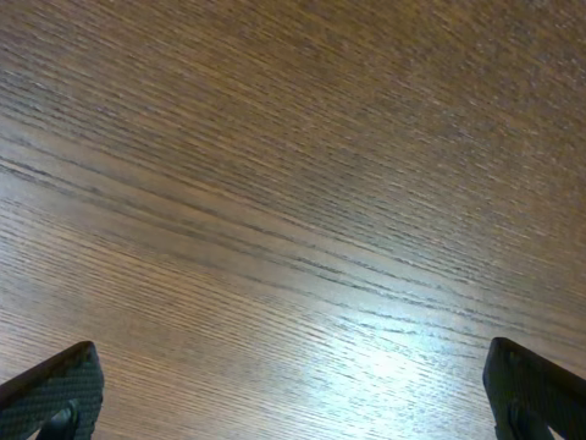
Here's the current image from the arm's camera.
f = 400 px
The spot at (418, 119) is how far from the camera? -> 13.5 cm
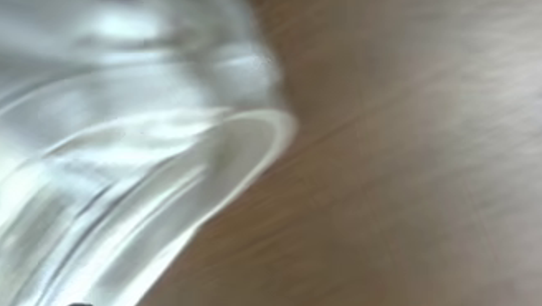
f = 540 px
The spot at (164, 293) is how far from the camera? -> 23.4 cm
